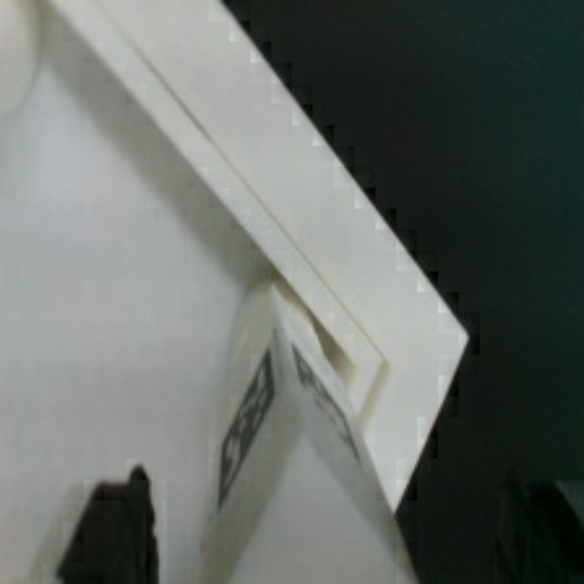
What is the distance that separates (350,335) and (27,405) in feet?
0.389

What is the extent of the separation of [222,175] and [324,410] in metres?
0.054

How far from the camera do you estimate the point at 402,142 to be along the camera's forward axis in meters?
0.159

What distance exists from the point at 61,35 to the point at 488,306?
171 mm

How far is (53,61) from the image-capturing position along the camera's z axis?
0.139m

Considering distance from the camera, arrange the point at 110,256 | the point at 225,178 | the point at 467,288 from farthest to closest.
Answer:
1. the point at 467,288
2. the point at 110,256
3. the point at 225,178

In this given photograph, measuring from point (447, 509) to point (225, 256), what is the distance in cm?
11.5

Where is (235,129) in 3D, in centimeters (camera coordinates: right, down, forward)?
(-1.8, -2.7, 12.3)

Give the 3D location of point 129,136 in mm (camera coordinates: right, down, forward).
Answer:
(-58, -30, 145)

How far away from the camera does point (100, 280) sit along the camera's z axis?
0.149 m

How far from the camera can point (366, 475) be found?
9.1 cm

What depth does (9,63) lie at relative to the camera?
0.133 m

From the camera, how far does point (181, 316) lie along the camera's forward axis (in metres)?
0.155

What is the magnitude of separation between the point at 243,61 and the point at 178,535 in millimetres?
108

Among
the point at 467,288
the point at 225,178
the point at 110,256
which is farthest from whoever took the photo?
the point at 467,288

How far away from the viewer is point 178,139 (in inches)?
4.78

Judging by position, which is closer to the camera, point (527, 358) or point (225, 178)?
point (225, 178)

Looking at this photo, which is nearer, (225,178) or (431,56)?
(225,178)

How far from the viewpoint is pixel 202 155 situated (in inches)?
4.85

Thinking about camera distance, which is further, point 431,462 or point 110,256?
point 431,462

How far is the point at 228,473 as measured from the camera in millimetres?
82

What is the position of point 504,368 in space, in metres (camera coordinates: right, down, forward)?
(0.089, 0.020, 0.177)

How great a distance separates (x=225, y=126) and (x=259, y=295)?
0.036 metres
